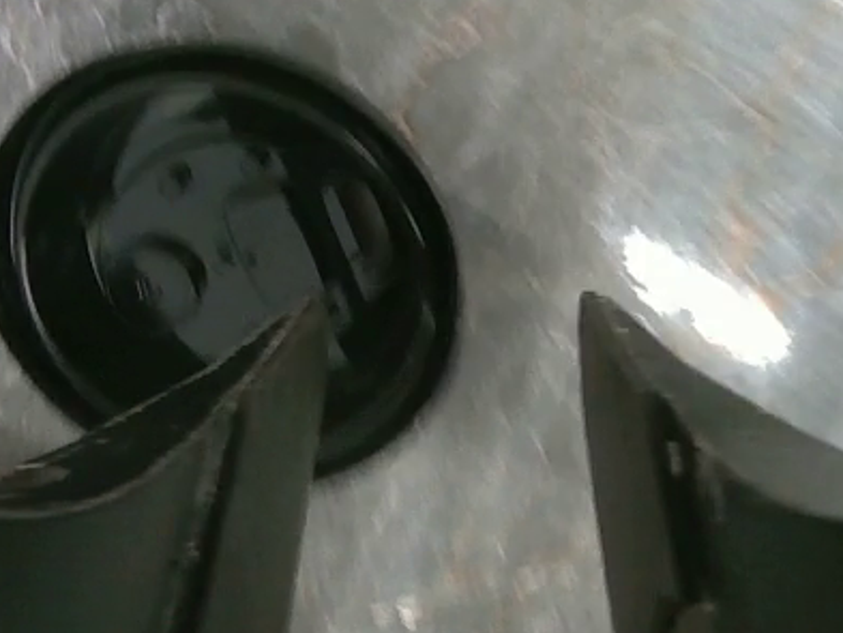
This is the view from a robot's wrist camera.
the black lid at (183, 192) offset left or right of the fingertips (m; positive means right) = -0.051
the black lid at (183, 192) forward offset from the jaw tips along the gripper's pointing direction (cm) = 2.4
